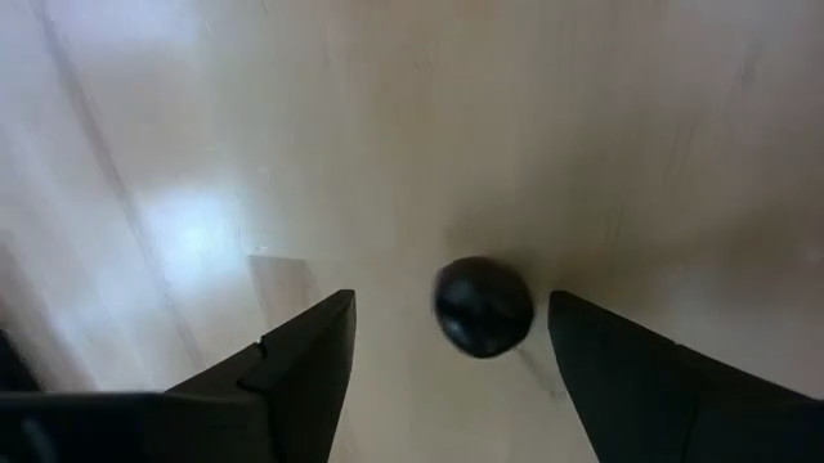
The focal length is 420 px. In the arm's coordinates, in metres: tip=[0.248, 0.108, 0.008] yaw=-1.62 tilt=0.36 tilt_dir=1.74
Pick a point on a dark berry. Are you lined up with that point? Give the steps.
Dark berry: pixel (483, 306)
Where the gripper would land: (454, 307)
Error right in the picture ≈ 0.008 m
Error up in the picture ≈ 0.001 m
Picture right, in the arm's axes = (cos(yaw), sin(yaw)) = (cos(-1.62), sin(-1.62)) = (-0.049, -0.999)
Picture up, in the arm's axes = (-sin(yaw), cos(yaw)) = (0.999, -0.049)
Move = error right × picture right + error up × picture up = 0.008 × (-0.049, -0.999) + 0.001 × (0.999, -0.049) = (0.001, -0.008) m
Target = tip + move = (0.248, 0.108) + (0.001, -0.008) = (0.249, 0.100) m
Length of the move = √(0.001² + (-0.008)²) = 0.008 m
Lined up (within 0.02 m)? 0.008 < 0.02, so yes
